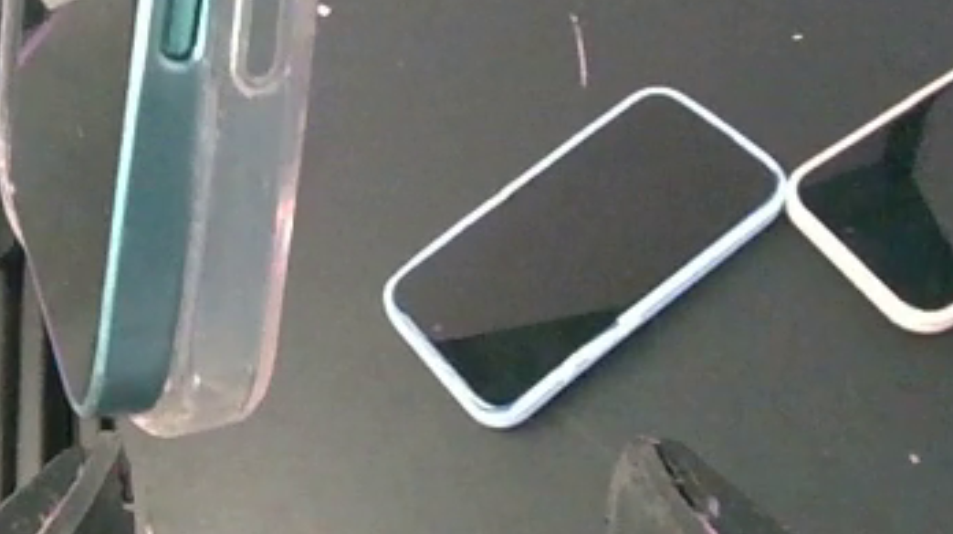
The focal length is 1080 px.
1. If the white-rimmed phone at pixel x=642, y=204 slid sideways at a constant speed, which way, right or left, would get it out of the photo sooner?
right
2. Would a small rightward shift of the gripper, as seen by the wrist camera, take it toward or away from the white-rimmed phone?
toward
